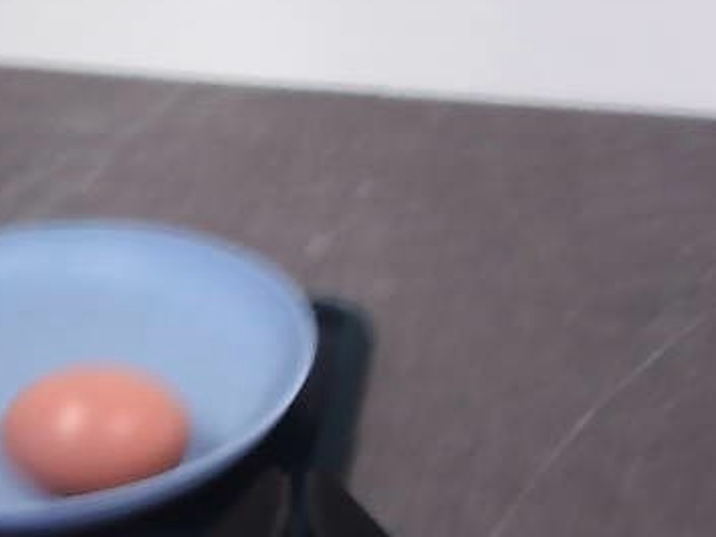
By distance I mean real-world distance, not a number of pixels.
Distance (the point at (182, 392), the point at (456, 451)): 108 millimeters
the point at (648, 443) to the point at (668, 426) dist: 16 millimeters
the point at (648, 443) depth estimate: 360 millimeters
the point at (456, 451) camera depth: 346 millimeters
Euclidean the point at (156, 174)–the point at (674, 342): 316 millimeters
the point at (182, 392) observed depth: 353 millimeters
